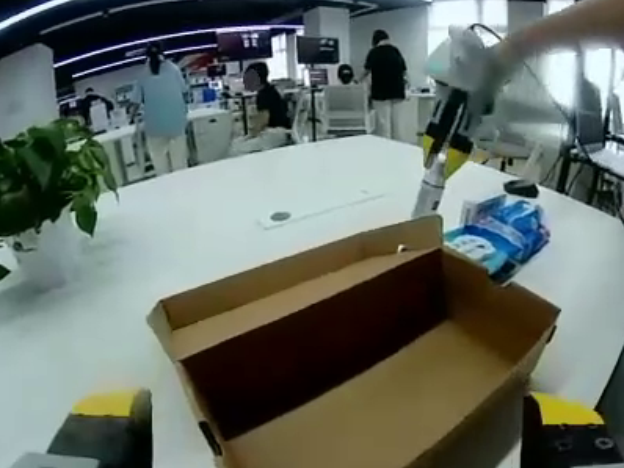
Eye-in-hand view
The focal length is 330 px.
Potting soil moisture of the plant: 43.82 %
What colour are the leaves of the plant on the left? The leaves are green.
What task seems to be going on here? Probably packing items into a box.
Please tell me the depth of point 579,259 as seen from the camera. Report lengths in mm. No need to be exact. Don't use digits. Four hundred forty-three millimetres
Give me the range from the camera to the cardboard shoe box at 355,392. Report lengths in mm. No need to be exact. Don't use digits. Two hundred eighty-five millimetres
Roughly how far is point 224,205 from point 408,133 in the actual scene in mm? No need to be exact. Don't use digits. Three thousand six hundred eighty-seven millimetres
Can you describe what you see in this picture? An open, empty cardboard box sits on a large white table beside a blue package and a potted plant, with a hand-held gripper at the right and people in an office behind.
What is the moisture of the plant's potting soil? 43.82 %
Give me the depth of point 224,205. Report lengths in mm. No need to be exact. Don't use digits. Seven hundred thirty-five millimetres
